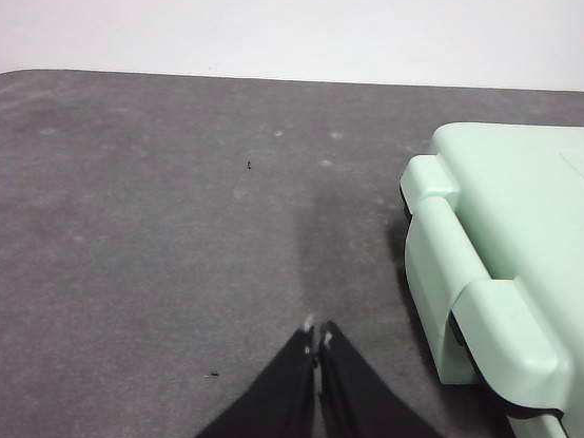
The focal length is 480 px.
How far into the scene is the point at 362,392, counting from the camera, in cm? approximately 8.4 cm
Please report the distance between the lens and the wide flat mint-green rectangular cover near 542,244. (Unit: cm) approximately 21.1 cm
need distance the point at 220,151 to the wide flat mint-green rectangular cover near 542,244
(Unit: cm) approximately 33.3 cm
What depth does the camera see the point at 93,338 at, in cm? approximately 27.1 cm
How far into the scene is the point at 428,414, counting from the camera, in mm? approximately 235 mm
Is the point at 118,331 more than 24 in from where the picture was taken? nope
